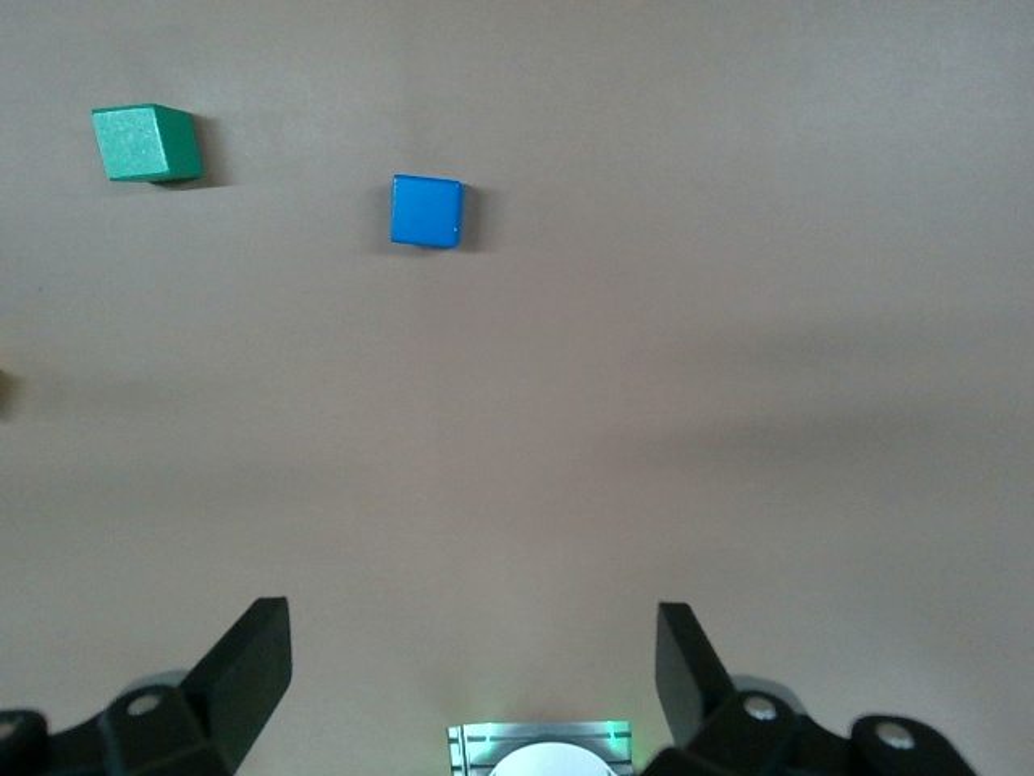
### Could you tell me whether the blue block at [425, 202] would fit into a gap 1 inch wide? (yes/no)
No

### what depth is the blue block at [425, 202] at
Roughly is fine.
Approx. 46 centimetres

